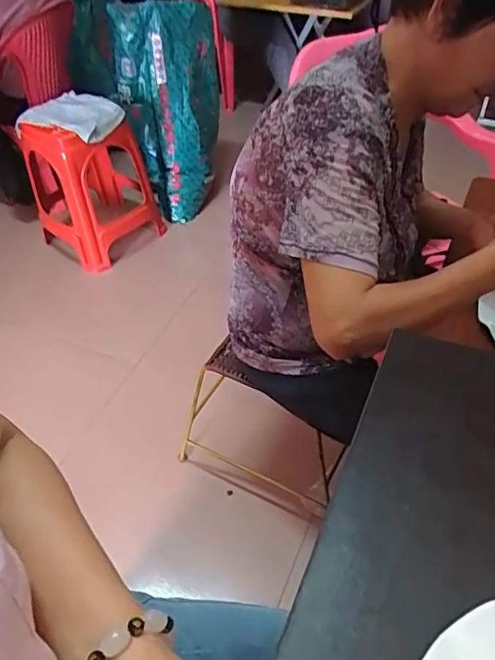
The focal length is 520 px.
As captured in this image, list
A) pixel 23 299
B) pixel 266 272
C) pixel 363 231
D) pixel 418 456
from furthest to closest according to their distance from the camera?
pixel 23 299, pixel 266 272, pixel 363 231, pixel 418 456

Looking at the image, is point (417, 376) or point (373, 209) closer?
point (417, 376)

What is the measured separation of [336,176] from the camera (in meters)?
0.584

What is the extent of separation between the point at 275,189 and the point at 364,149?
13.2cm

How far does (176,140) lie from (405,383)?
1.477 metres

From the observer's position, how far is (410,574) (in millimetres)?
327

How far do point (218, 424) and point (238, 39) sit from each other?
1.561 m

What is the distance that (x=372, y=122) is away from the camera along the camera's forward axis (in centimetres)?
60.0

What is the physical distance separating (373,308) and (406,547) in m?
0.286

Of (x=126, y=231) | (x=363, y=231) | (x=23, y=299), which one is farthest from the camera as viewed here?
(x=23, y=299)

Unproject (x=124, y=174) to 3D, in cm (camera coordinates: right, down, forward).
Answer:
(-43.2, -54.3, 184.5)

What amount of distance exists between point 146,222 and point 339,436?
116.4cm

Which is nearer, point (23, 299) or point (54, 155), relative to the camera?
point (54, 155)

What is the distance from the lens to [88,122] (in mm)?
1463

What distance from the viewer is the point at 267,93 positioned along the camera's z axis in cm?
217.3

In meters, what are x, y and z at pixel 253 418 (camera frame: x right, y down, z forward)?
(0.017, 0.233, 1.350)

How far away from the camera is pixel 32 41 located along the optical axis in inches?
62.16

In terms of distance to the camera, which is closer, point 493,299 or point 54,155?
point 493,299

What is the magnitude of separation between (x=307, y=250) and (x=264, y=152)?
0.518ft

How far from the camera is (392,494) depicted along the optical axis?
1.186 ft

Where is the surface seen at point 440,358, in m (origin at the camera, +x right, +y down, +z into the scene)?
(0.170, 0.025, 0.452)

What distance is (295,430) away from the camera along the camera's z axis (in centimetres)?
130.0

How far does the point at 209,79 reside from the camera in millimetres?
1788
